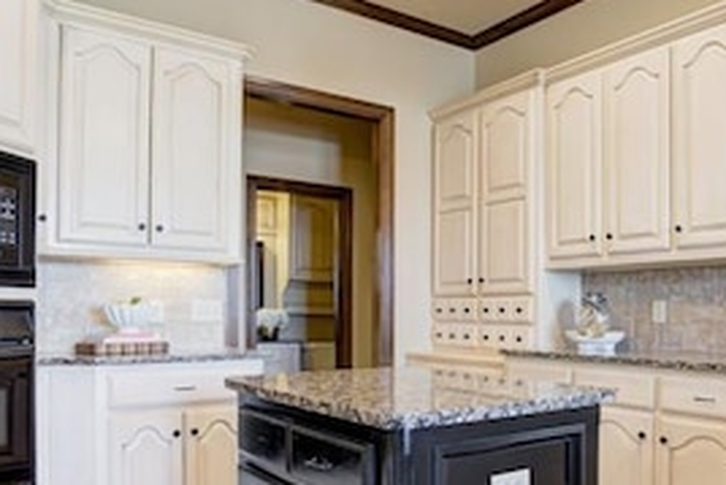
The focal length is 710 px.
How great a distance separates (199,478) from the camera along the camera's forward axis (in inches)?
126

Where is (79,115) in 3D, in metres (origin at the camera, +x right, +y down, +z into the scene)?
(-1.17, -0.52, 3.31)

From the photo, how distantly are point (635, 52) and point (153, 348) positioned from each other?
263cm

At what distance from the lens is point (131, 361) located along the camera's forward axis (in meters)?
3.10

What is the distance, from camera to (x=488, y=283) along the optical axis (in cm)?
398

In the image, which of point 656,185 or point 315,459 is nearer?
point 315,459

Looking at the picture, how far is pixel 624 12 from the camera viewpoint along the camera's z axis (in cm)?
383

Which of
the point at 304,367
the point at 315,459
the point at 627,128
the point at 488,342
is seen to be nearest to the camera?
the point at 315,459

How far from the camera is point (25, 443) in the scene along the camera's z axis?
107 inches

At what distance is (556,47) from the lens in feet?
14.0

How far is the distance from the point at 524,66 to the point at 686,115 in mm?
1623

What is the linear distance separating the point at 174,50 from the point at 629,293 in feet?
8.41

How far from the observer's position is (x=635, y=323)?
11.8 feet

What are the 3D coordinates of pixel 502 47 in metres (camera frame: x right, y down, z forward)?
(0.95, -1.26, 4.69)

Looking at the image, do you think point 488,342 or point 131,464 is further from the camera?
point 488,342

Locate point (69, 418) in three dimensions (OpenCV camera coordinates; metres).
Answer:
(-1.18, 0.74, 3.05)

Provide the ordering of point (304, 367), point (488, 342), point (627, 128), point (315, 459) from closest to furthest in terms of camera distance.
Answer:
point (315, 459) < point (627, 128) < point (488, 342) < point (304, 367)

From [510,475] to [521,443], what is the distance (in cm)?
8

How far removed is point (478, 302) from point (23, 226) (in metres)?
2.34

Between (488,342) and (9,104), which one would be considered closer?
(9,104)

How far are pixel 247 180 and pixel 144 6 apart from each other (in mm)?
1678

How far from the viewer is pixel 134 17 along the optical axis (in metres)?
3.53

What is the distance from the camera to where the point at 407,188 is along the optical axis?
14.7ft
